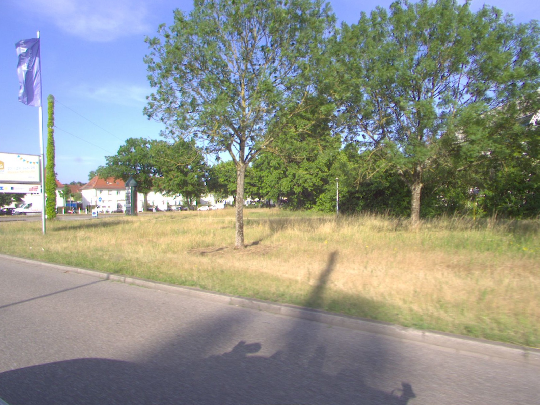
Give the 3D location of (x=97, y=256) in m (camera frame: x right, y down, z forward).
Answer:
(-5.13, 1.54, 10.05)

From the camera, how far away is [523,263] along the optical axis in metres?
7.24

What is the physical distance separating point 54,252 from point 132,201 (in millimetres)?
34889

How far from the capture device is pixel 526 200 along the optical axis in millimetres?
24267

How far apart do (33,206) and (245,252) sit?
57.3m

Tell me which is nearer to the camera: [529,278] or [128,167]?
[529,278]

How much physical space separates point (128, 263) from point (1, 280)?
8.30 ft

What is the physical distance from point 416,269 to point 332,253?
2768mm

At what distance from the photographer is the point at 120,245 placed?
45.3 ft

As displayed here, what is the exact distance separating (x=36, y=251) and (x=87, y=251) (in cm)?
175

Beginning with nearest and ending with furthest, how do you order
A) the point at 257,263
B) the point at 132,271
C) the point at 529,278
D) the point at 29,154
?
the point at 529,278
the point at 132,271
the point at 257,263
the point at 29,154

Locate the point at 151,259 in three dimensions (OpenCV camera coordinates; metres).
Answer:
(-3.39, 1.56, 9.58)

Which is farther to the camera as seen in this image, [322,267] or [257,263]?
[257,263]

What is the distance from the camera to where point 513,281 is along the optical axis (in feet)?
21.2

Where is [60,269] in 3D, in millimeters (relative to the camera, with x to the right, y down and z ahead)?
(-5370, 1669, 8699)

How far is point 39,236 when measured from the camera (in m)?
17.2

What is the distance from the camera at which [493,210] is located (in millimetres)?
23942

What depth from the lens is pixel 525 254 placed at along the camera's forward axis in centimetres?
820

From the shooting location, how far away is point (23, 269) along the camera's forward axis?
28.5 ft

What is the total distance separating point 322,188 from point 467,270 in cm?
2810

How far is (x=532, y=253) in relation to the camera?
319 inches

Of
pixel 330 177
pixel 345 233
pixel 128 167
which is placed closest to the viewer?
pixel 345 233

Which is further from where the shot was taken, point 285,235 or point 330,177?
point 330,177
